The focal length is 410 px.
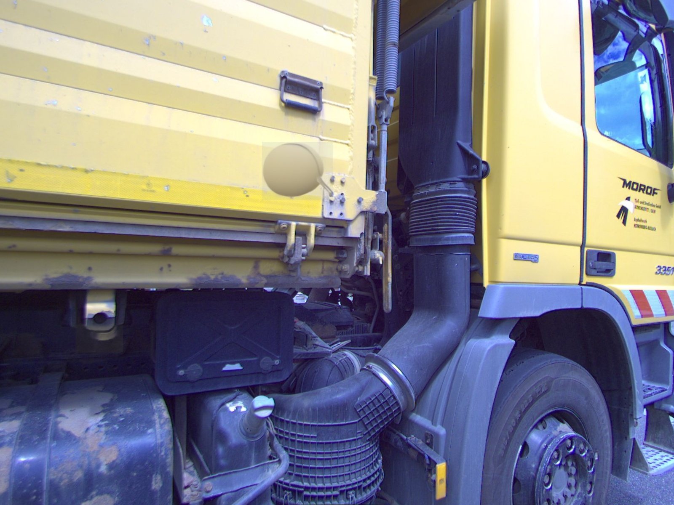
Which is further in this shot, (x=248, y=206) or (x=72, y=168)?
(x=248, y=206)

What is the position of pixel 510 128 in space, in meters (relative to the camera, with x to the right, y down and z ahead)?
(0.67, -0.46, 1.59)

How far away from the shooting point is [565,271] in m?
1.70

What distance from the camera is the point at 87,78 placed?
3.81 ft

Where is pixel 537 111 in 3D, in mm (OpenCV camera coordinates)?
(749, -507, 1547)

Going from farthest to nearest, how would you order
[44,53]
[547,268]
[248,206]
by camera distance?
[547,268]
[248,206]
[44,53]

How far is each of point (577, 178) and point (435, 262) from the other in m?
0.71

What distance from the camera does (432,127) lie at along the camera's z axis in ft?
6.02

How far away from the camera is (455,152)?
1.60m

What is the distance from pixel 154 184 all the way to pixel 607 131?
1.99 m

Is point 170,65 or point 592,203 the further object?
point 592,203

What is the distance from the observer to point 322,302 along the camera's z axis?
3.29 metres

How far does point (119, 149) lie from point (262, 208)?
0.47m

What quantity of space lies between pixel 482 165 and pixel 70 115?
4.69 feet

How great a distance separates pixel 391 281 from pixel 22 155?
1515 millimetres

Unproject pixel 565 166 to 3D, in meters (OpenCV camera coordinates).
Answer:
(1.01, -0.36, 1.82)

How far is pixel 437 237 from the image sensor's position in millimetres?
1720

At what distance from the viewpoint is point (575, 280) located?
1735 mm

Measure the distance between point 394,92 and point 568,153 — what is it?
989 mm

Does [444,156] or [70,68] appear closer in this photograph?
[70,68]

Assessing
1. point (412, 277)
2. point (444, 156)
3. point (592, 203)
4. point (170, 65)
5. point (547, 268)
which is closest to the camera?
point (170, 65)

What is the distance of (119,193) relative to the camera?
1.21 metres

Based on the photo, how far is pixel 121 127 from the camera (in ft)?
3.99
